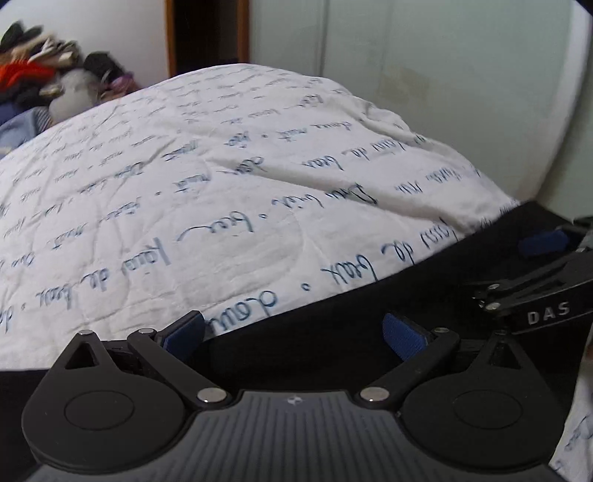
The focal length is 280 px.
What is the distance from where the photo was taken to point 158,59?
181.4cm

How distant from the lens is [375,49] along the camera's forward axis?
56.0cm

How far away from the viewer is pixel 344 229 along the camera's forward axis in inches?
7.41

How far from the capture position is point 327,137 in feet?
0.89

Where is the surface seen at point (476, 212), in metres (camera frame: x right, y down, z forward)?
(0.157, -0.030, 0.203)

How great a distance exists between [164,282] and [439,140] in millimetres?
604

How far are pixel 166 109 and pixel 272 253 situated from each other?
34.1cm

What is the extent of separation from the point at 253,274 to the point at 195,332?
0.179 ft

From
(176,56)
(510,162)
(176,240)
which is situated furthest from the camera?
(176,56)

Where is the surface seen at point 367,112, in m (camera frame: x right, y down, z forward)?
(0.093, -0.174, 0.322)

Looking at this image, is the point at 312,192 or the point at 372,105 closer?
the point at 312,192

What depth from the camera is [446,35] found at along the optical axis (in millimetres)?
375

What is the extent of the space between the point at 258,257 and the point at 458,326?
13.1 cm

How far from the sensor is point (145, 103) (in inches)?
15.55

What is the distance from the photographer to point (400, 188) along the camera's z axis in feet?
0.72

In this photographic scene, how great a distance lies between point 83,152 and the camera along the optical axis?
11.16 inches

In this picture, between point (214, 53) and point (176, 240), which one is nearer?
point (176, 240)
